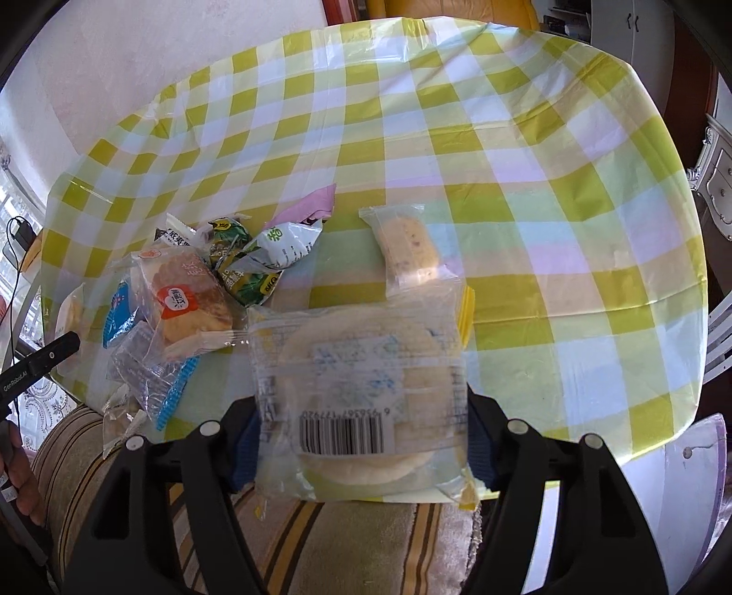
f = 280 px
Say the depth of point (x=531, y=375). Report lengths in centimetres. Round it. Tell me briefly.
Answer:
Point (x=531, y=375) sits 15 cm from the camera.
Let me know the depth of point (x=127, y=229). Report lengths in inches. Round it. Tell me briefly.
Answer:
In camera coordinates, point (x=127, y=229) has a depth of 14 in.
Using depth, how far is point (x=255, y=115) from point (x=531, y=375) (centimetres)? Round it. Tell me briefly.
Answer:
The direct distance between point (x=255, y=115) and point (x=531, y=375) works out to 54 cm.
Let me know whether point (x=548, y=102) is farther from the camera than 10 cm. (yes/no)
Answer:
Yes.
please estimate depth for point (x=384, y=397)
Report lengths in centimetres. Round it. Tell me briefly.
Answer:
Point (x=384, y=397) lies at roughly 8 cm from the camera.
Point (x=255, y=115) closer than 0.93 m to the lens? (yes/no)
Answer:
Yes.
